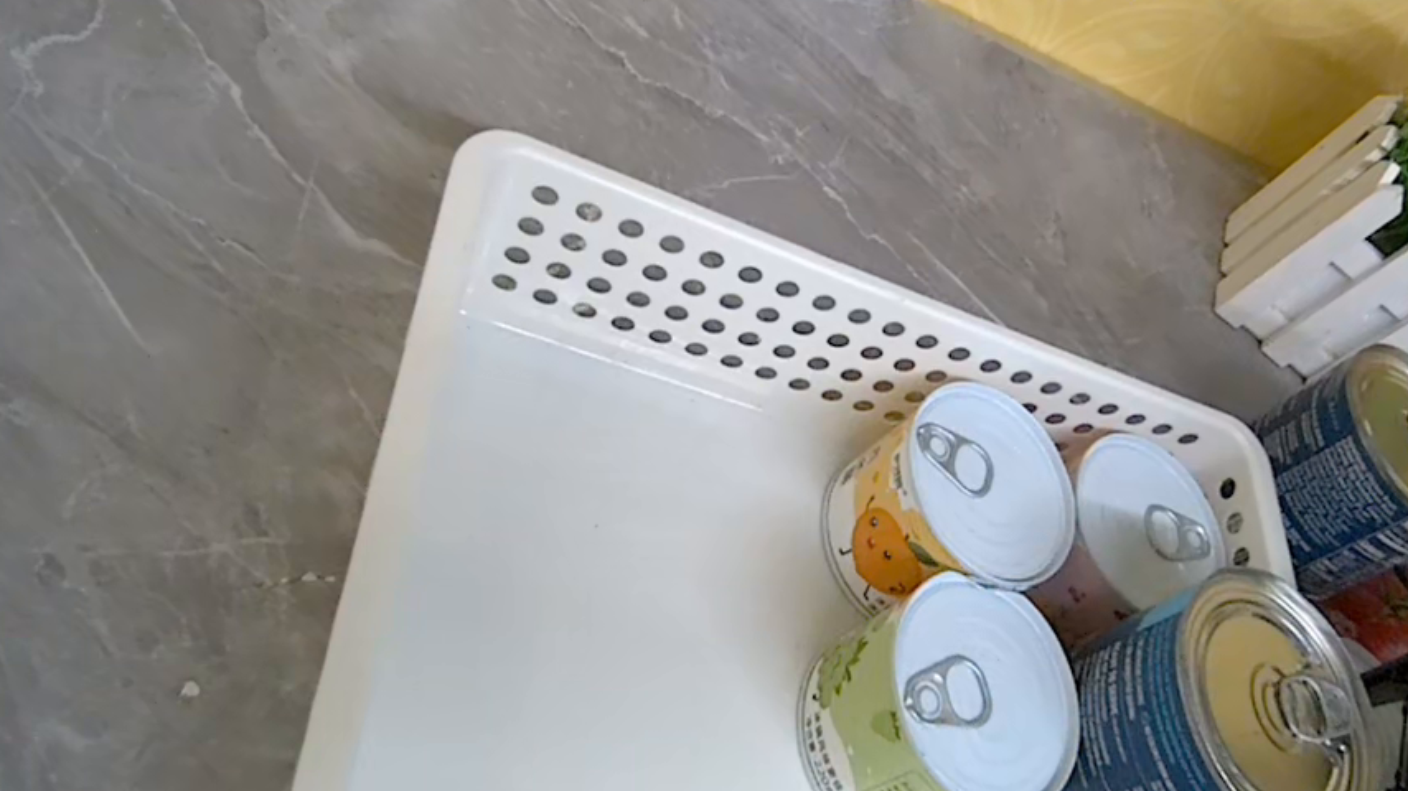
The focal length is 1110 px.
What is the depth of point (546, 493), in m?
0.384
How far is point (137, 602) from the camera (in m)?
0.310
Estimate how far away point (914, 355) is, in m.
0.412
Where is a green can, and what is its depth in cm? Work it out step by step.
Pixel: (933, 712)
Opposite edges: (802, 758), (1066, 662)
Size in the image = √((1066 - 802)² + (758 - 662)²) = 281 px
Physical size ≈ 9.5 cm
Distance from the camera = focal length × physical size / size in the image = 1110 × 9.5 / 281 = 37.5 cm
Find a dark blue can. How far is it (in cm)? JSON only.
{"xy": [1374, 444], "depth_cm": 45.9}
